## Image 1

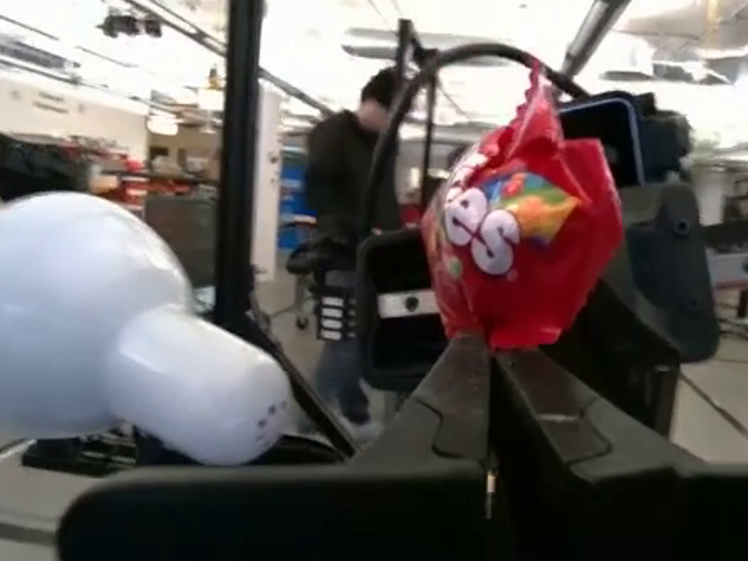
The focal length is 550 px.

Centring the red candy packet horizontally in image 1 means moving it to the left.
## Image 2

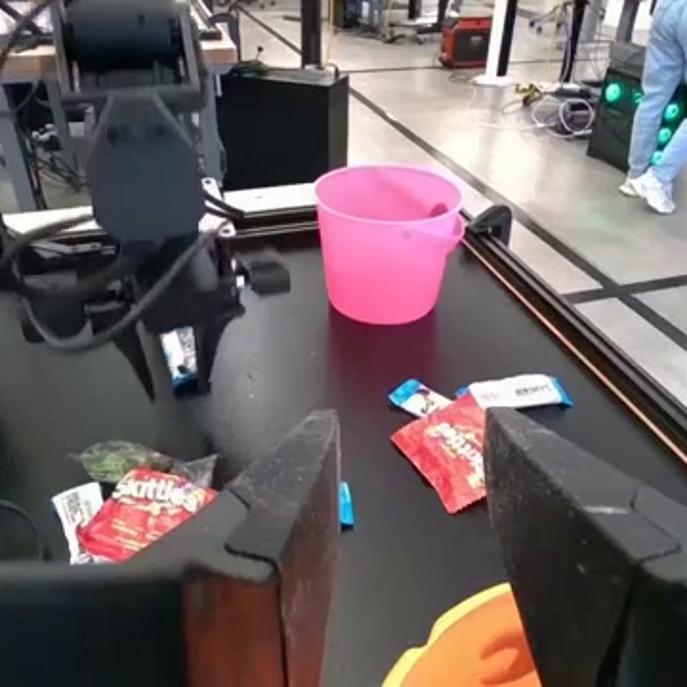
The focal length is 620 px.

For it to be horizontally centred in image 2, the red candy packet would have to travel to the right.
